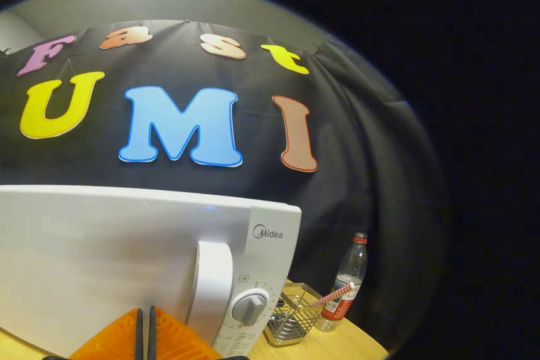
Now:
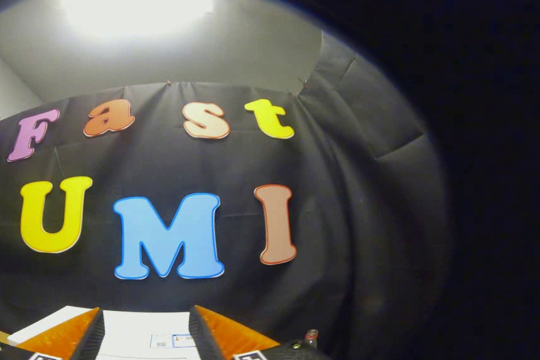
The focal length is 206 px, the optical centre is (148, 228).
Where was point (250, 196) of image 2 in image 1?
[269, 100]
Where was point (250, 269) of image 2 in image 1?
[270, 169]
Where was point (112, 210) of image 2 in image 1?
[122, 96]
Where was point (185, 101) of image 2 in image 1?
[203, 32]
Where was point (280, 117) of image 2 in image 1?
[295, 60]
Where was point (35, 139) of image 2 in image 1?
[48, 56]
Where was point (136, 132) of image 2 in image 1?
[153, 46]
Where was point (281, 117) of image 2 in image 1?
[296, 60]
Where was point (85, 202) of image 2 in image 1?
[94, 91]
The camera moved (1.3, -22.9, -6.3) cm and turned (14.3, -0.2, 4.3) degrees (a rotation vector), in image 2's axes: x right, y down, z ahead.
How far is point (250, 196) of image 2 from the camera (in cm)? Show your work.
In image 1: (269, 100)
Lens distortion: too large to triangulate
Estimated depth: about 57.8 cm
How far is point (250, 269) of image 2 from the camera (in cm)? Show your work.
In image 1: (270, 169)
Lens distortion: too large to triangulate
Estimated depth: about 54.8 cm
